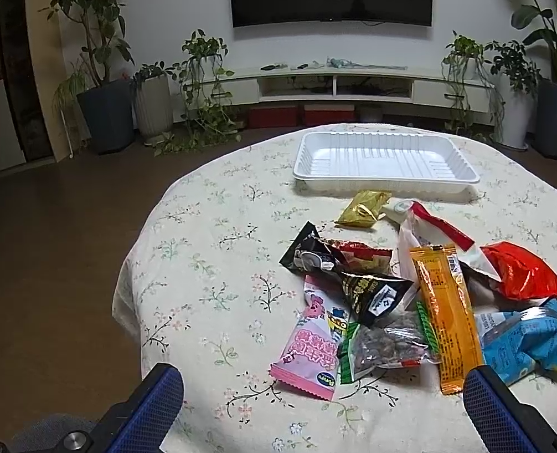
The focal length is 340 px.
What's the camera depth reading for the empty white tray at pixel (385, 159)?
0.642 m.
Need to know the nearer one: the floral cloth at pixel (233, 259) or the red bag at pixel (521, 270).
The red bag.
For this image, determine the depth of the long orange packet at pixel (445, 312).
0.272 m.
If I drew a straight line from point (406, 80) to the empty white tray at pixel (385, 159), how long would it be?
2.004 m.
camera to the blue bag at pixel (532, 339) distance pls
0.235 m.
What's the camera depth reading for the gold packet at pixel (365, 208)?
0.468 m.
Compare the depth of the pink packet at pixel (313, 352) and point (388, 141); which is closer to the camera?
The pink packet at pixel (313, 352).
